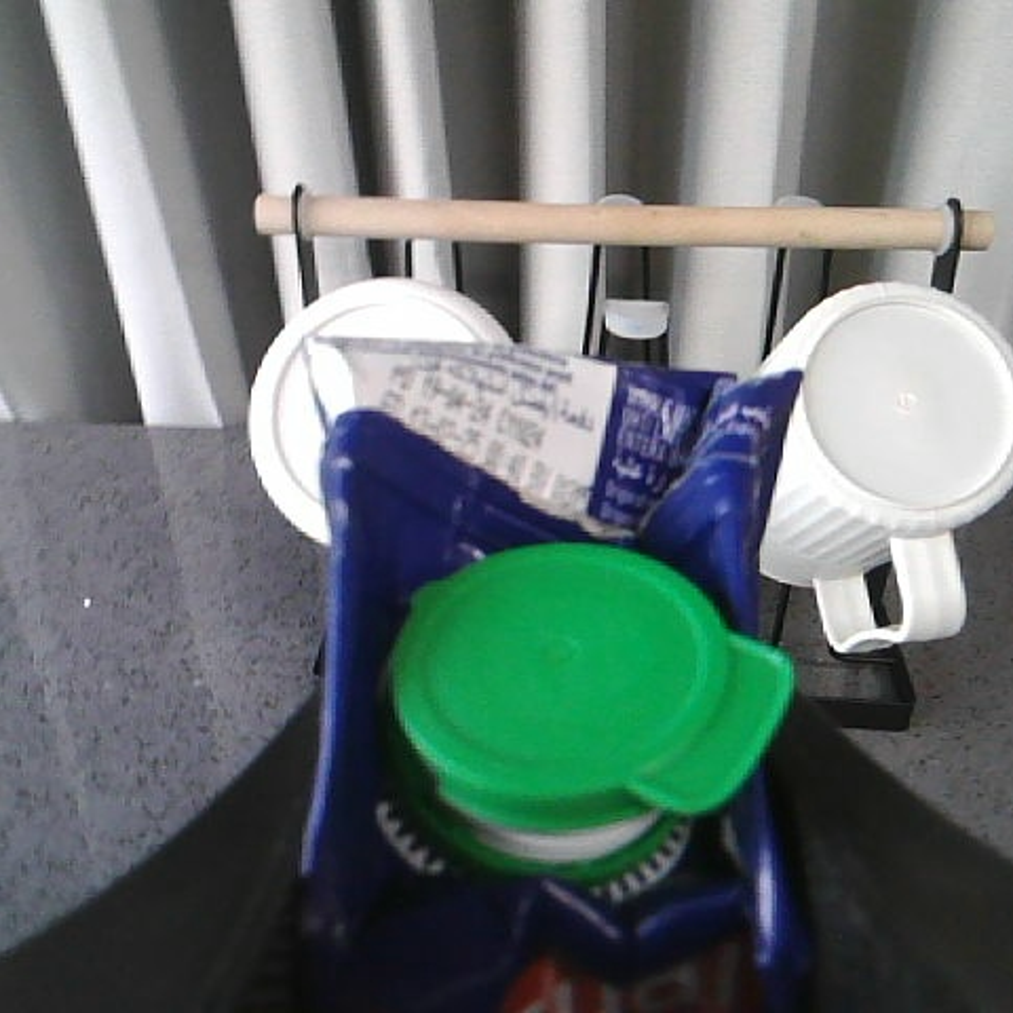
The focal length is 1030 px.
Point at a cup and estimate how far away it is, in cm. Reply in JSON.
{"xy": [906, 442], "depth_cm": 29.7}
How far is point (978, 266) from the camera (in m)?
0.499
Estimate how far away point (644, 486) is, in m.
0.103
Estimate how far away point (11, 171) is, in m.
0.506
